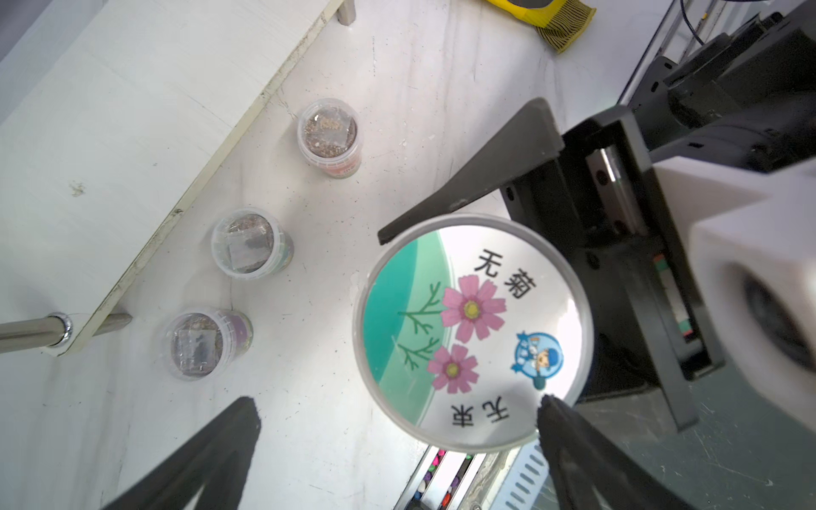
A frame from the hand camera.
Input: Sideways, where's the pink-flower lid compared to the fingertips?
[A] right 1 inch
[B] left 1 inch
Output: A
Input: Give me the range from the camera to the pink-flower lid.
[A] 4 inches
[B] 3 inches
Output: A
